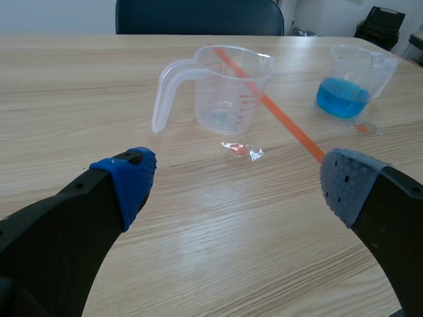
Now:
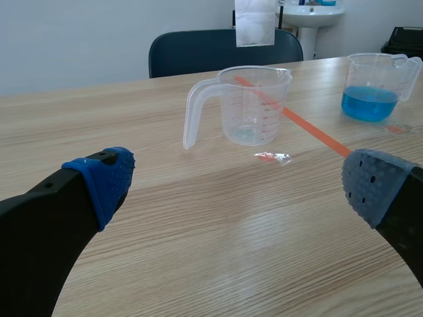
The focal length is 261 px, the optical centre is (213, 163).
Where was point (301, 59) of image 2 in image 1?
[282, 33]
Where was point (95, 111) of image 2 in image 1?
[49, 71]
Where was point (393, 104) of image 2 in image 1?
[365, 103]
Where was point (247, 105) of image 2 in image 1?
[224, 94]
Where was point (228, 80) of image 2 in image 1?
[206, 60]
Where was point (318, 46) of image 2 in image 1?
[297, 13]
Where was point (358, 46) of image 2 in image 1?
[336, 20]
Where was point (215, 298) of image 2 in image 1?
[178, 309]
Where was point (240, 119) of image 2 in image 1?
[215, 108]
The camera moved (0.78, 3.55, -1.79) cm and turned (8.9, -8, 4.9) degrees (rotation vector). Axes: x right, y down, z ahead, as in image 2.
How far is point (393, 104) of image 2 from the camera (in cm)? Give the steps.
Match in image 1: (365, 103)
Lens distortion: small
With the camera's turn undone = (365, 103) rotated by (-8.9, 8, -4.9) degrees = (408, 126)
Shift in y = 126 − 104 = 22 px
Pixels from centre = 126 − 163 = -37 px
Depth = (focal length × move down − pixels from centre × move ahead) ÷ shift = (261 × 3.55 − (-37) × (-1.79)) ÷ 22 = (926.55 − 66.23) ÷ 22 = 860.32 ÷ 22 = 39.1 cm
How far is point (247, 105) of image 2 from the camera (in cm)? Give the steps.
Match in image 1: (224, 94)
Lens distortion: small
With the camera's turn undone = (224, 94) rotated by (-8.9, 8, -4.9) degrees = (256, 133)
Shift in y = 133 − 105 = 28 px
Pixels from centre = 133 − 163 = -30 px
Depth = (focal length × move down − pixels from centre × move ahead) ÷ shift = (261 × 3.55 − (-30) × (-1.79)) ÷ 28 = (926.55 − 53.7) ÷ 28 = 872.85 ÷ 28 = 31.2 cm
